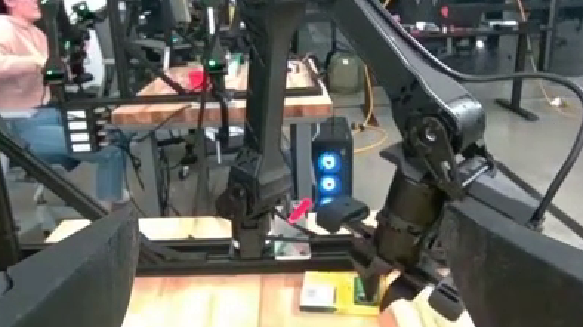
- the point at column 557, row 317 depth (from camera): 0.08 meters
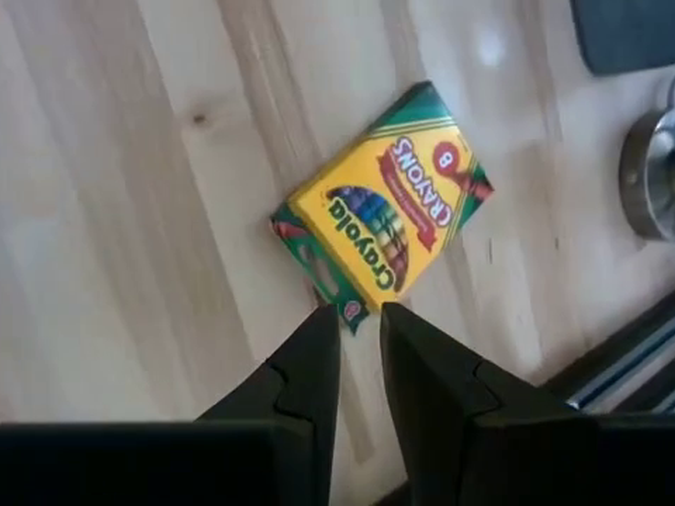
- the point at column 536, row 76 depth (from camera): 0.28 meters
